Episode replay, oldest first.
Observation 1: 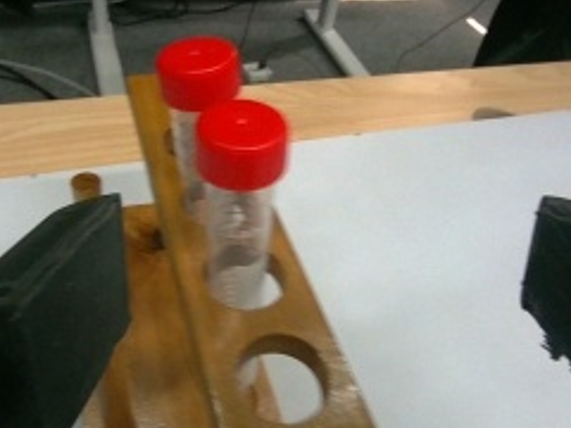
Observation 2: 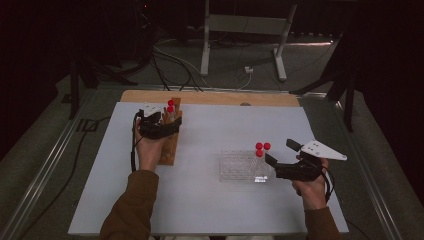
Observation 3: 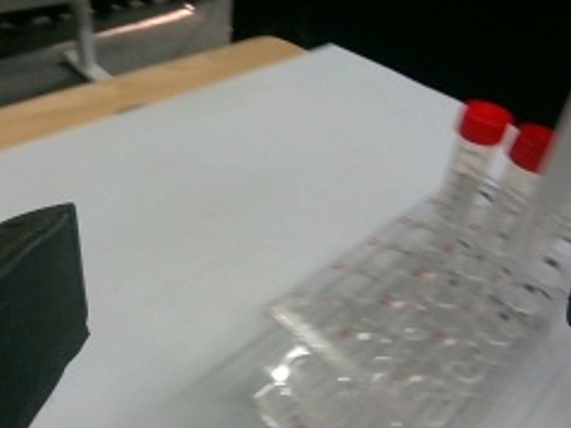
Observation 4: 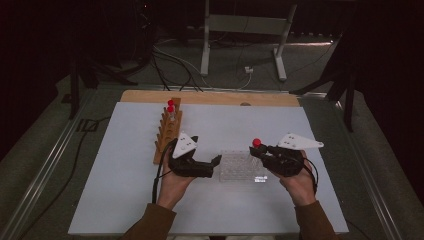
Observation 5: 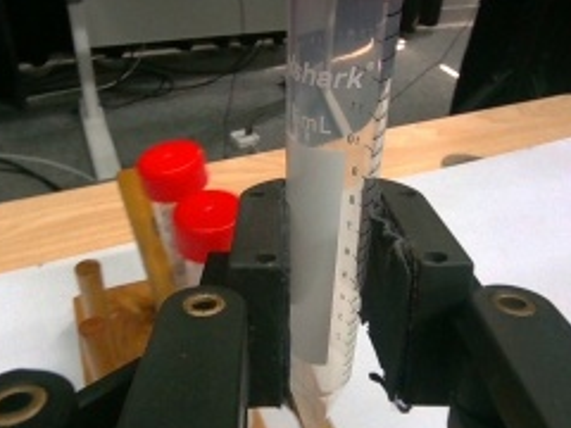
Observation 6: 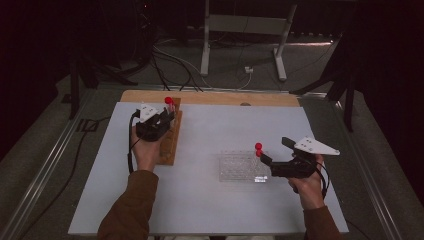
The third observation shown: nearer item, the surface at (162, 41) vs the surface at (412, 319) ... surface at (412, 319)
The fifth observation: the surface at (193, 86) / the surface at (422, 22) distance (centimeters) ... 126.6
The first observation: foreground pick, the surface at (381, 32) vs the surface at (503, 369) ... surface at (503, 369)
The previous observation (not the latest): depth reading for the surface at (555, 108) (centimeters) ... 57.1
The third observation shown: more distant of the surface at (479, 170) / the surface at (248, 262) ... surface at (248, 262)
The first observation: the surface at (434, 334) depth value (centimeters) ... 24.3
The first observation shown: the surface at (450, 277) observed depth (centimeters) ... 27.0
